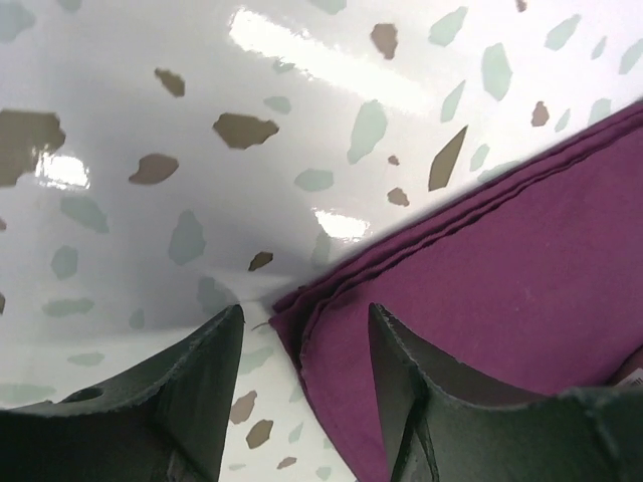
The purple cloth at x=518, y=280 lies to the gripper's right.
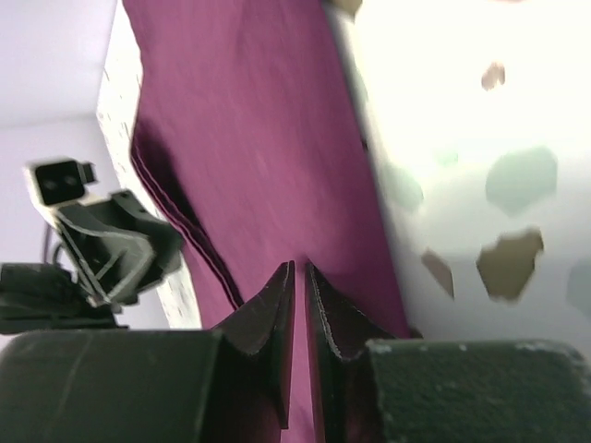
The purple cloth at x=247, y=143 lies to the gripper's left.
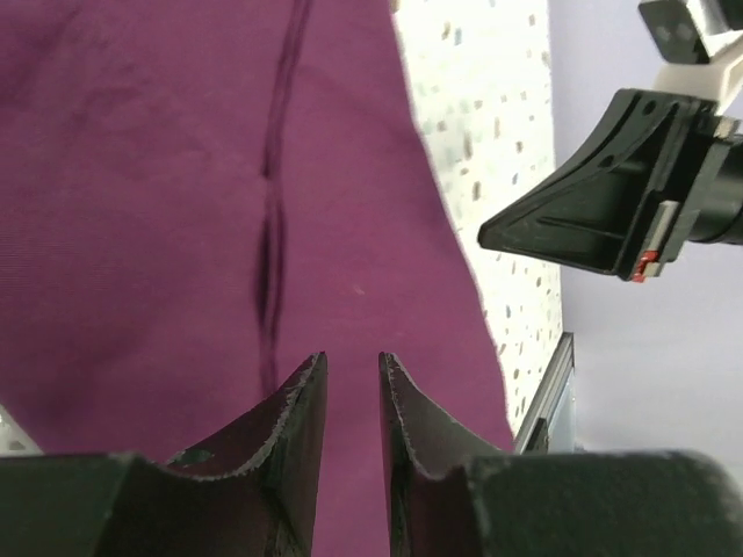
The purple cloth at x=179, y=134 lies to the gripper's left.
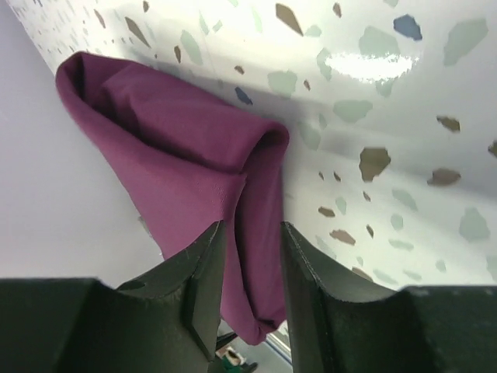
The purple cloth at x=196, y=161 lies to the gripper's left.
